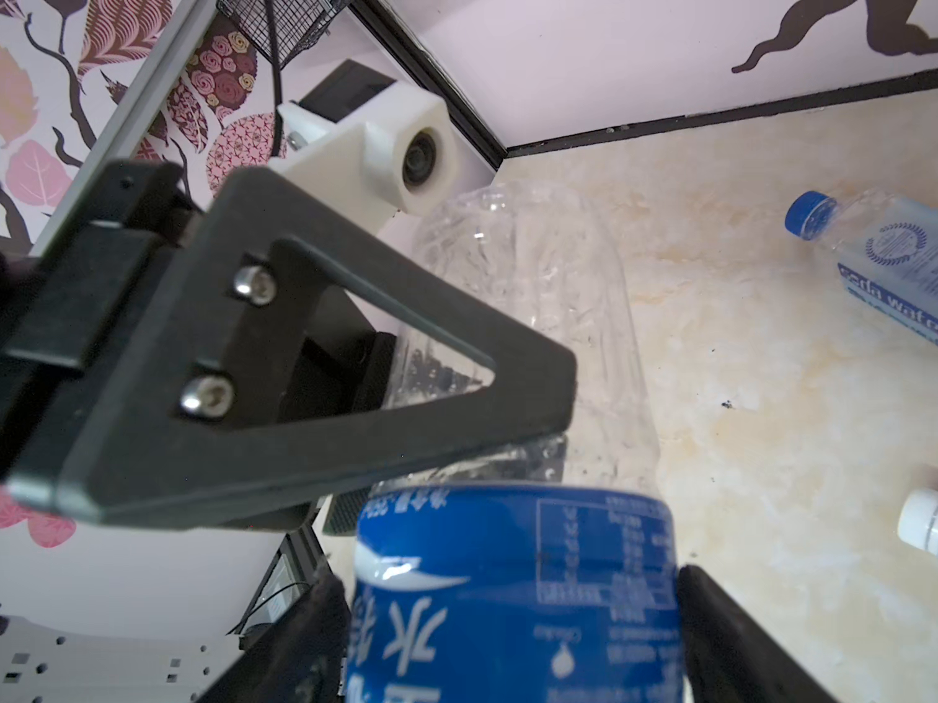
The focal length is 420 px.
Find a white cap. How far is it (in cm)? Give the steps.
Pixel: (929, 509)
Edge pixels: (915, 546), (936, 491)
Size in the image = √((936 − 915)² + (546 − 491)²) = 59 px
True size ≈ 3.1 cm
Distance = focal length × true size ÷ size in the image = 420 × 3.1 ÷ 59 = 22.1 cm
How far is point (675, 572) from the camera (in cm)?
8.7
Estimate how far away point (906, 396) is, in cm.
27.5
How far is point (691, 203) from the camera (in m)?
0.457
